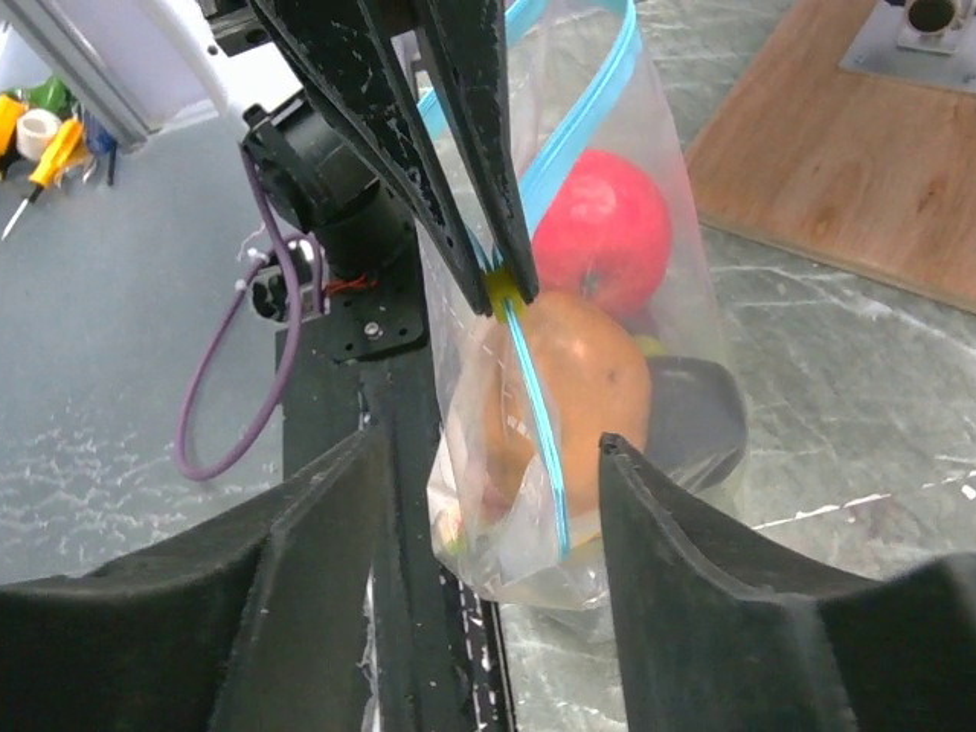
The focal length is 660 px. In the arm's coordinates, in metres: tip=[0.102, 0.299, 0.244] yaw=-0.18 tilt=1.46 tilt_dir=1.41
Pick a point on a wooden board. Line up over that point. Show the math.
Wooden board: at (880, 174)
Where the gripper would land: (602, 646)
Offset right in the picture: about 0.210 m
Offset up in the picture: about 0.282 m
Picture right, in the arm's axes = (cos(yaw), sin(yaw)) = (cos(-0.18), sin(-0.18)) = (0.984, -0.179)
Picture up, in the arm's axes = (-sin(yaw), cos(yaw)) = (0.179, 0.984)
Move = offset right * picture right + offset up * picture up = 0.210 * (0.984, -0.179) + 0.282 * (0.179, 0.984) = (0.257, 0.240) m
New position = tip + move = (0.102, 0.299) + (0.257, 0.240) = (0.359, 0.539) m
Length of the move = sqrt(0.257^2 + 0.240^2) = 0.352 m
Lined up already (within 0.02 m)? 0.352 >= 0.02, so no
